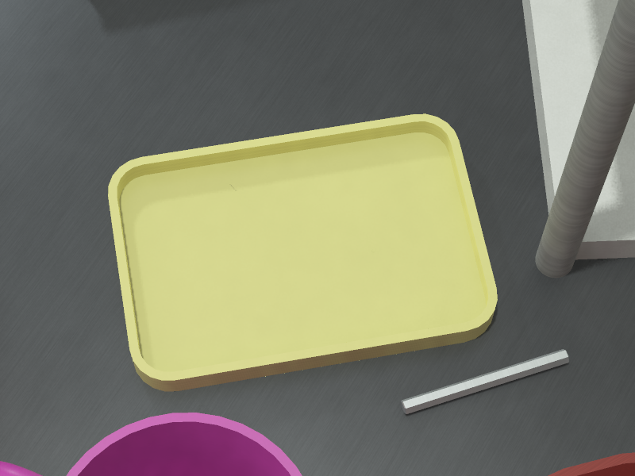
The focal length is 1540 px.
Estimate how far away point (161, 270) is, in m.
0.59
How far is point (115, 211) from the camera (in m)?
0.59
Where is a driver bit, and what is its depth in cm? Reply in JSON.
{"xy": [484, 381], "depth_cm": 56.7}
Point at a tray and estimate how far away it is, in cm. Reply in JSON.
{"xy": [298, 251], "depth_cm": 59.1}
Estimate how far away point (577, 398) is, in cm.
57.0
